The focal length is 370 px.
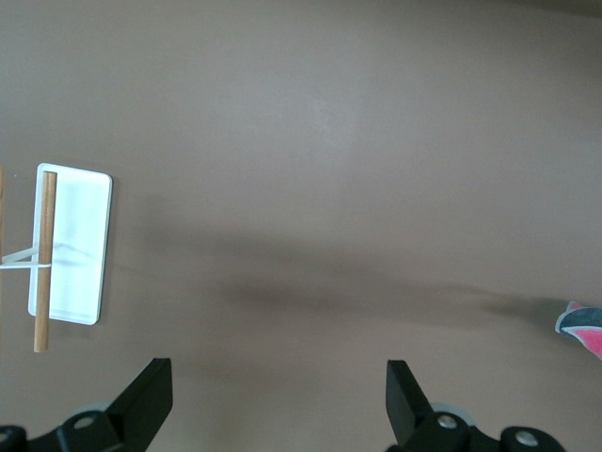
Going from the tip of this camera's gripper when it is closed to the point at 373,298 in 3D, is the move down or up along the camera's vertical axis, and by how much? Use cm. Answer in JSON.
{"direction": "down", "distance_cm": 4.8}

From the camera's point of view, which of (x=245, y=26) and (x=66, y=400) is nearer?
(x=245, y=26)

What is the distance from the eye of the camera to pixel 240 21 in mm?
516

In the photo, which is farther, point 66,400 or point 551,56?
point 66,400

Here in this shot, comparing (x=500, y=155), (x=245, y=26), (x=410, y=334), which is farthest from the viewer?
(x=410, y=334)

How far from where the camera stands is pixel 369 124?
541 millimetres

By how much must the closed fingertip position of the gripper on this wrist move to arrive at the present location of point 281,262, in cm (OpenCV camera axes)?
(-2.4, -1.2, 40.8)

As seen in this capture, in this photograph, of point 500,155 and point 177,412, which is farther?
point 177,412

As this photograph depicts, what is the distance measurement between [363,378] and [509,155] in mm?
422

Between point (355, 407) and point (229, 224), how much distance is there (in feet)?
1.220

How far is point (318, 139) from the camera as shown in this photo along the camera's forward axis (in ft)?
1.782

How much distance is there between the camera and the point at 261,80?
0.529m

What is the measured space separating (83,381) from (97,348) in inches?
2.58

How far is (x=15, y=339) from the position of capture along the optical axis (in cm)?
58.7

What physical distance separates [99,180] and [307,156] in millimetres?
313

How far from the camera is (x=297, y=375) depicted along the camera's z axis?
60.4 centimetres

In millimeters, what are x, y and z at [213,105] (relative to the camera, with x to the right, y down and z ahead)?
(-133, -182, 533)

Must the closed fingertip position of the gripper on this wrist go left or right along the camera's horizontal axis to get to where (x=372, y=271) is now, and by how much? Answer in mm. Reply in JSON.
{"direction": "right", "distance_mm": 119}

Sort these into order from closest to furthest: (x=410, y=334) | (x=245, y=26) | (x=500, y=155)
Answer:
(x=245, y=26) < (x=500, y=155) < (x=410, y=334)

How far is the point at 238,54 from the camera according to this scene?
1.714 ft

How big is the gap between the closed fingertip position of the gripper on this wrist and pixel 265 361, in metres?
0.464

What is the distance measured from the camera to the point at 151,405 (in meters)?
0.130

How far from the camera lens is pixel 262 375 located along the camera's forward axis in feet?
1.979

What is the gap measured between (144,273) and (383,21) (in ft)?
1.708

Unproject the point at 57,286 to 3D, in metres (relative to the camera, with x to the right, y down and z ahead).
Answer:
(-0.386, 0.089, 0.566)

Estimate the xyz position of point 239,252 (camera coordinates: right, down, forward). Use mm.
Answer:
(-101, 35, 569)

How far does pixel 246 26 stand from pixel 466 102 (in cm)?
33.8
